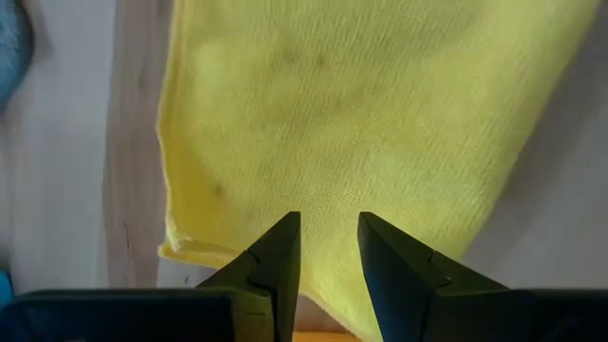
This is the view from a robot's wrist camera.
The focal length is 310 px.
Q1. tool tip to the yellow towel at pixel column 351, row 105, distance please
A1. 5.1 cm

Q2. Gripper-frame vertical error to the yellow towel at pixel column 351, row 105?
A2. up by 3.8 cm

